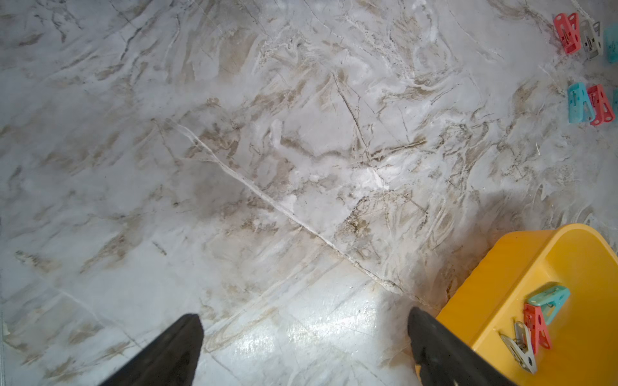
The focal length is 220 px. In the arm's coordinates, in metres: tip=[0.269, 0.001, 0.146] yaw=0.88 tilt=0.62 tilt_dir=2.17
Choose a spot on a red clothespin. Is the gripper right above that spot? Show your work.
Red clothespin: at (533, 314)
Spot straight below the gripper: (281, 270)
Error right in the image ≈ 0.308 m
Error up in the image ≈ -0.060 m
Image right, in the arm's axes = (cos(yaw), sin(yaw)) = (cos(0.88), sin(0.88)) = (0.637, 0.771)
Image up, in the arm's axes = (-sin(yaw), cos(yaw)) = (-0.771, 0.637)
Move = error right × image right + error up × image up = 0.308 × (0.637, 0.771) + (-0.060) × (-0.771, 0.637) = (0.242, 0.199) m
New position = tip + move = (0.269, 0.001) + (0.242, 0.199) = (0.511, 0.200) m
Distance to move = √(0.242² + 0.199²) = 0.313 m
Lined up (within 0.02 m)? 0.313 ≥ 0.02, so no
